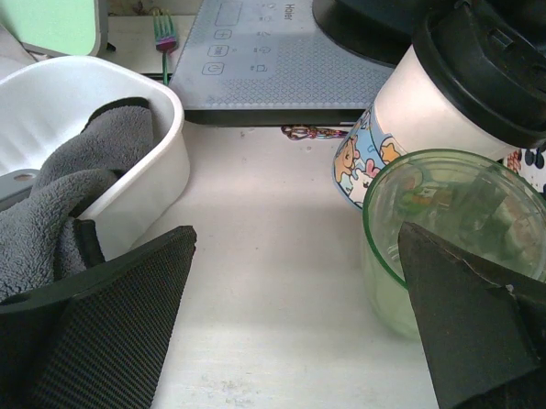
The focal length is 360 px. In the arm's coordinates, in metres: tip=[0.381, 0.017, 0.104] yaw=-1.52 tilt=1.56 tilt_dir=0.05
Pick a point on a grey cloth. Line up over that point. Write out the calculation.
Grey cloth: pixel (46, 244)
Where the gripper would land: (295, 316)
Gap right in the picture: about -0.105 m
Gap up in the picture: about 0.001 m
Picture right, in the arm's axes = (cos(yaw), sin(yaw)) = (cos(-1.52), sin(-1.52)) = (0.051, -0.999)
Picture up, in the arm's axes = (-sin(yaw), cos(yaw)) = (0.999, 0.051)
Move = gap right * picture right + gap up * picture up = -0.105 * (0.051, -0.999) + 0.001 * (0.999, 0.051) = (-0.004, 0.105) m
Target = tip + move = (0.381, 0.017) + (-0.004, 0.105) = (0.377, 0.122) m
Length of the move = sqrt((-0.004)^2 + 0.105^2) = 0.105 m
Lined up before moving (within 0.02 m)? 0.105 >= 0.02, so no
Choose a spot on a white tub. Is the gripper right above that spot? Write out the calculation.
White tub: pixel (50, 97)
Where the gripper would land: (295, 316)
Gap right in the picture: about -0.203 m
Gap up in the picture: about 0.167 m
Picture right, in the arm's axes = (cos(yaw), sin(yaw)) = (cos(-1.52), sin(-1.52)) = (0.051, -0.999)
Picture up, in the arm's axes = (-sin(yaw), cos(yaw)) = (0.999, 0.051)
Move = gap right * picture right + gap up * picture up = -0.203 * (0.051, -0.999) + 0.167 * (0.999, 0.051) = (0.156, 0.211) m
Target = tip + move = (0.381, 0.017) + (0.156, 0.211) = (0.537, 0.228) m
Length of the move = sqrt(0.156^2 + 0.211^2) = 0.262 m
Lined up (within 0.02 m)? 0.262 >= 0.02, so no
